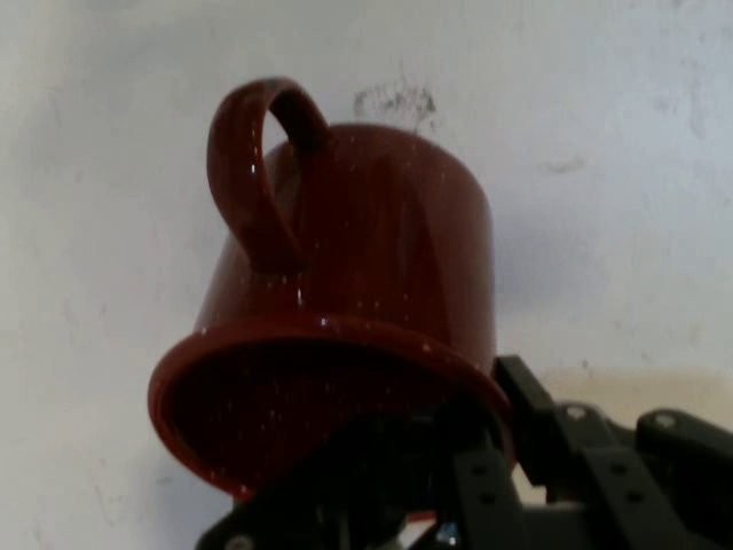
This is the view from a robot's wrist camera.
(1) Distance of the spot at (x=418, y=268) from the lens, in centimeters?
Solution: 15.2 cm.
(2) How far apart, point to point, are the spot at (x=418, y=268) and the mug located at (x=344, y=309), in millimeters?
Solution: 24 mm.
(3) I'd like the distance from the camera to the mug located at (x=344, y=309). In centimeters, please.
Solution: 13.6 cm.
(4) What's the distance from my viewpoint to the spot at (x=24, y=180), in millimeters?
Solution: 342 mm.
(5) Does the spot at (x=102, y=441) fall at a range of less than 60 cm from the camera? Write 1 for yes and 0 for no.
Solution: 1
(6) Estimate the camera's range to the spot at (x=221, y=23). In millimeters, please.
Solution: 307 mm.
